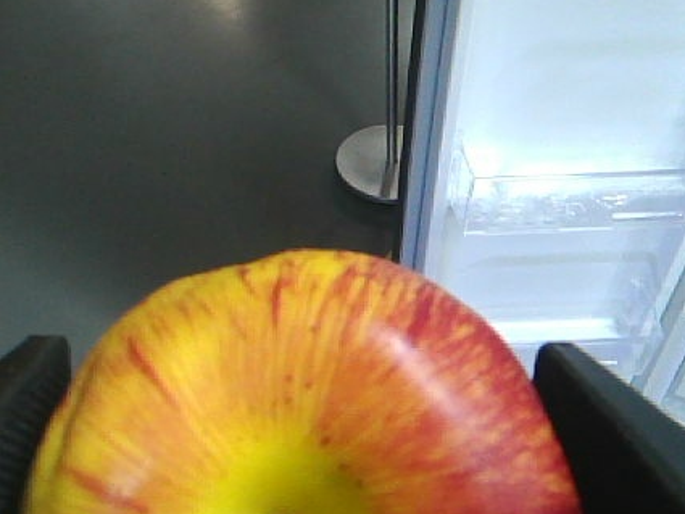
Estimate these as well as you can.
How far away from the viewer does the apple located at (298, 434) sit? 0.09 m
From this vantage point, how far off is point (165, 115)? 2.10 m
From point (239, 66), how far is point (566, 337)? 1.48 m
